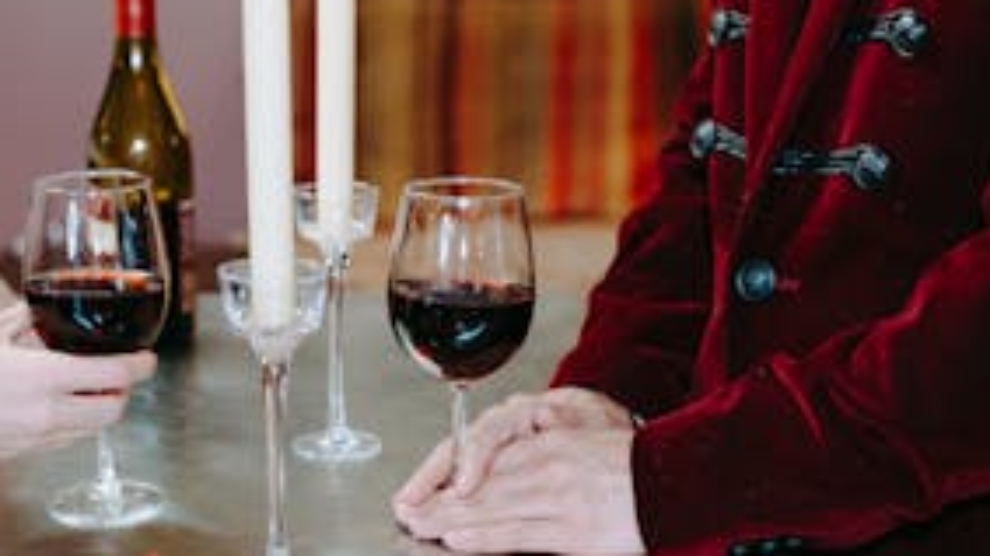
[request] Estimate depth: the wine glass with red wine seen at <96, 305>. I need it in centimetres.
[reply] about 147 centimetres
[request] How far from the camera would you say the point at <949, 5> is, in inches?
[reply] about 60 inches
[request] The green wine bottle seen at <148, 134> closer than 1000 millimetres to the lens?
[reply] no
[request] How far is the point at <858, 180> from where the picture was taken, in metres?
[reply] about 1.55 metres
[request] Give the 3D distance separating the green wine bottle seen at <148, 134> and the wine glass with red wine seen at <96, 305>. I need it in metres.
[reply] about 0.62 metres
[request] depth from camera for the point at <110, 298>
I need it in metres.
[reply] about 1.47 metres
